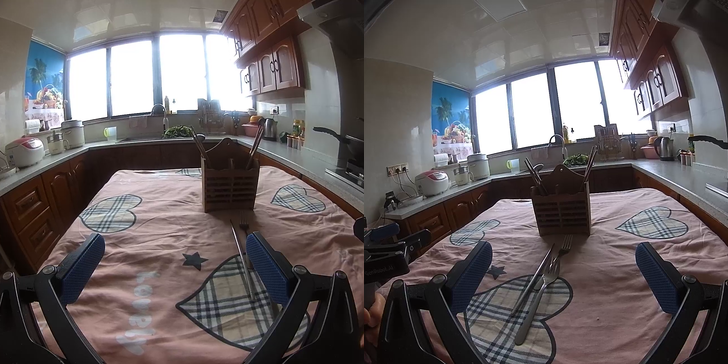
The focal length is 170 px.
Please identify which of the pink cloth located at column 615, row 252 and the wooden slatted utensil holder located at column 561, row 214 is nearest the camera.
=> Going with the pink cloth.
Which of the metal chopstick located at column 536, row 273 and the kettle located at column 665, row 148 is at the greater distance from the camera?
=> The kettle is farther.
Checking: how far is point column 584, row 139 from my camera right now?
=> 2131 millimeters or so.
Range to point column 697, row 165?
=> About 707 millimeters from the camera.
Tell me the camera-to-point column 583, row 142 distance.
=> About 2009 millimeters.
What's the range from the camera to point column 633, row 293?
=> Somewhere near 194 millimeters.
